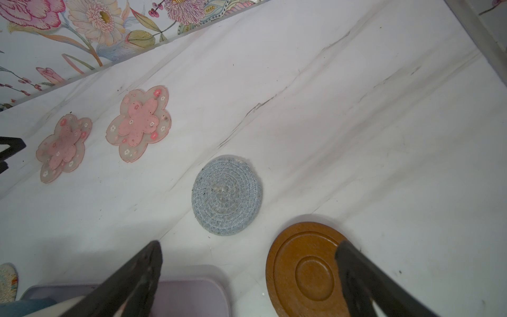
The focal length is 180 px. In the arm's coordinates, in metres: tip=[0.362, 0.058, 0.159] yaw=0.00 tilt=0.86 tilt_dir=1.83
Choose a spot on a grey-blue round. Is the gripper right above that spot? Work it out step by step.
Grey-blue round: at (226, 195)
Spot straight below the gripper: (277, 232)
Error right in the image ≈ -0.072 m
Error up in the image ≈ 0.048 m
Image right, in the arm's axes = (cos(yaw), sin(yaw)) = (cos(0.00), sin(0.00)) = (1.000, 0.000)
Image up, in the arm's axes = (-sin(yaw), cos(yaw)) = (0.000, 1.000)
Move = error right × image right + error up × image up = -0.072 × (1.000, 0.000) + 0.048 × (0.000, 1.000) = (-0.072, 0.048) m
Target = tip + move = (0.362, 0.058) + (-0.072, 0.048) = (0.290, 0.106) m
Length of the move = √((-0.072)² + 0.048²) = 0.087 m
Lined up (within 0.02 m)? 0.087 ≥ 0.02, so no
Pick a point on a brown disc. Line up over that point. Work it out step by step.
Brown disc: at (304, 271)
Spot straight below the gripper: (277, 232)
Error right in the image ≈ 0.028 m
Error up in the image ≈ -0.037 m
Image right, in the arm's axes = (cos(yaw), sin(yaw)) = (cos(0.00), sin(0.00)) = (1.000, 0.000)
Image up, in the arm's axes = (-sin(yaw), cos(yaw)) = (0.000, 1.000)
Move = error right × image right + error up × image up = 0.028 × (1.000, 0.000) + (-0.037) × (0.000, 1.000) = (0.028, -0.037) m
Target = tip + move = (0.362, 0.058) + (0.028, -0.037) = (0.390, 0.021) m
Length of the move = √(0.028² + (-0.037)²) = 0.046 m
Already lined up (within 0.02 m)? 0.046 ≥ 0.02, so no
